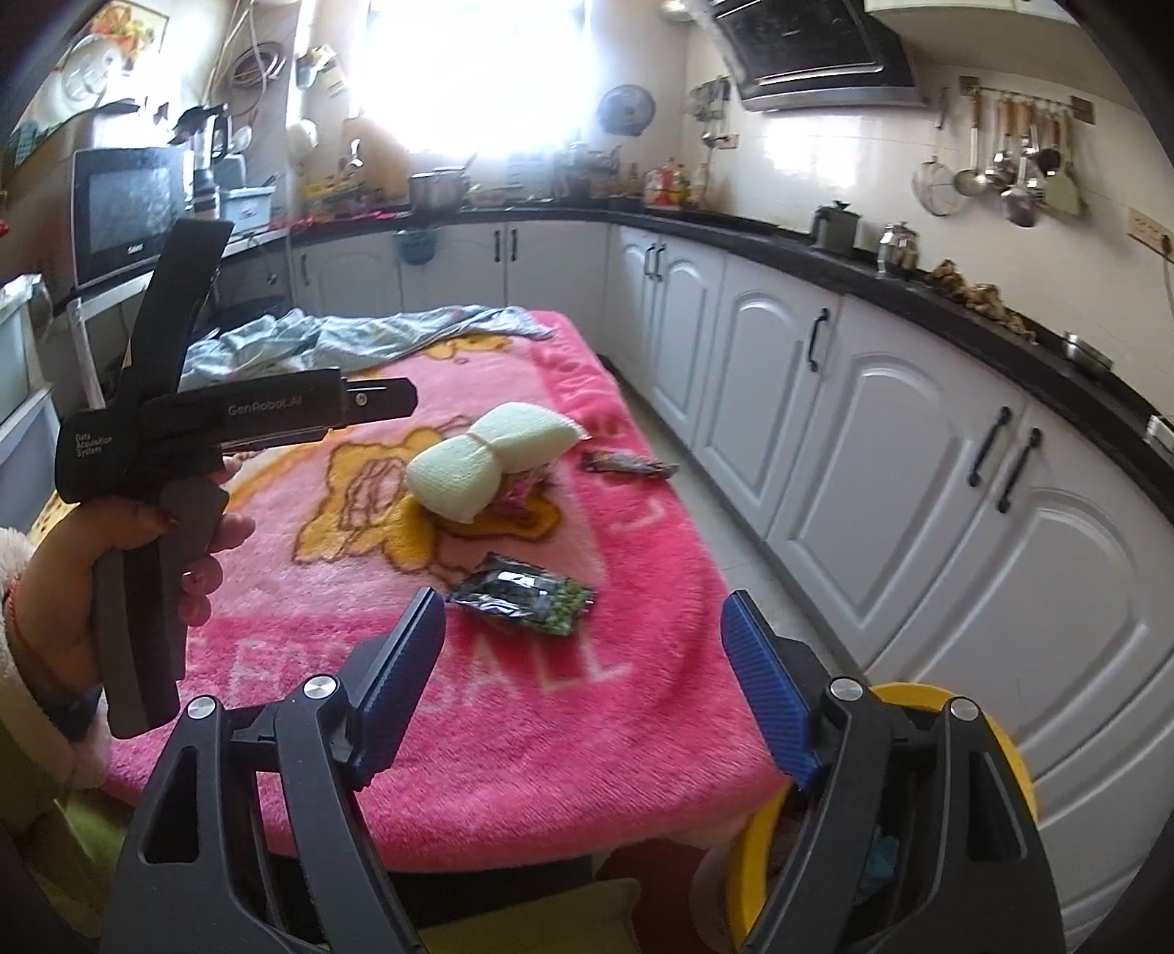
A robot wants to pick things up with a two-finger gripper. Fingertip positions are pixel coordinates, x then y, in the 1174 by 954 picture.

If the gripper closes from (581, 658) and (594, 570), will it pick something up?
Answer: No

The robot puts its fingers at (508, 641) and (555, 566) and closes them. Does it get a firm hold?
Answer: Yes

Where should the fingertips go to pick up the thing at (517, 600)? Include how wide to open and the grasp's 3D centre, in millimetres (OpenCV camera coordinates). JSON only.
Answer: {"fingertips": [[493, 639], [537, 562]], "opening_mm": 66, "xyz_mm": [-40, 70, 263]}

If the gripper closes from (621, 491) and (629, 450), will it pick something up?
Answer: Yes

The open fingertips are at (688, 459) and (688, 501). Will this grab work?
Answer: No

